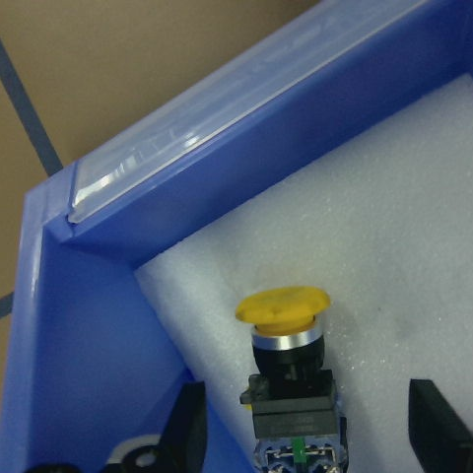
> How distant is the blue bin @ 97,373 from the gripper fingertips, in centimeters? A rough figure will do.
7 centimeters, roughly.
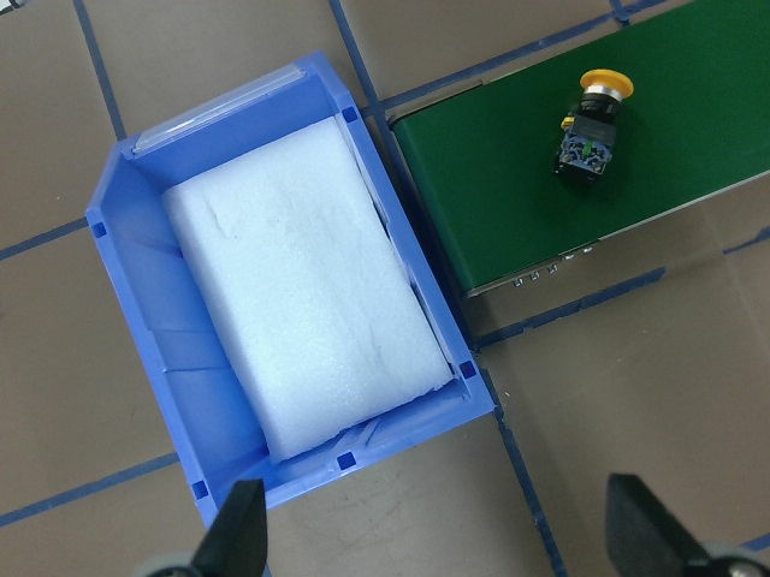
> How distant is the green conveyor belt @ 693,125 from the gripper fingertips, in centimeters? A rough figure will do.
40 centimeters, roughly.
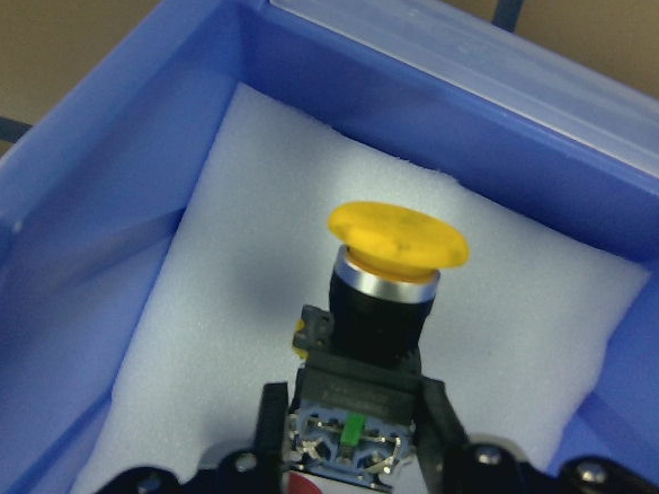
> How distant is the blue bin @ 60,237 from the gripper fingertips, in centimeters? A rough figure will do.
10 centimeters, roughly.
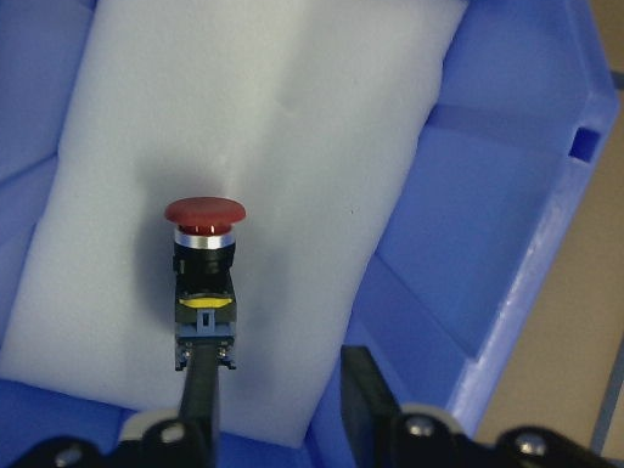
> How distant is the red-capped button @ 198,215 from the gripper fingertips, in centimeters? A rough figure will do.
12 centimeters, roughly.
